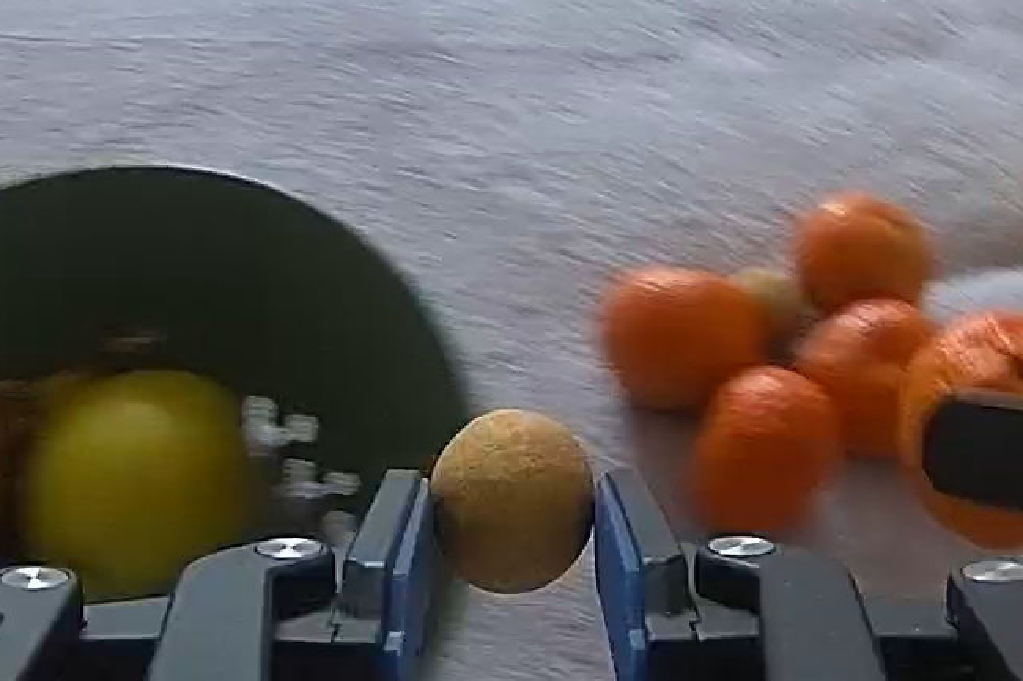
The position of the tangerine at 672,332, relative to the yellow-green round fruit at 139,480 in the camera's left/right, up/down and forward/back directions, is 13.5 cm to the right, 3.0 cm up and 6.7 cm forward.
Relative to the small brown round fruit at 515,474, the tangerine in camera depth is farther.
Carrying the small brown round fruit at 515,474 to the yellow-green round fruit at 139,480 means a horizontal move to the left in the frame.
